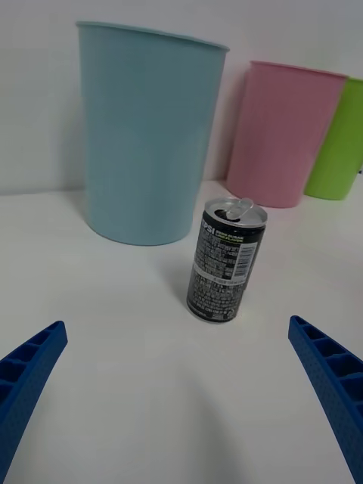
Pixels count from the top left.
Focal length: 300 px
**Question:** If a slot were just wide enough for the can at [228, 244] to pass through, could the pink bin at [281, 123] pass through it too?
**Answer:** no

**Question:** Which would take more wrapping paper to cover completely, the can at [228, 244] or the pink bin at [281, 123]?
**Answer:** the pink bin

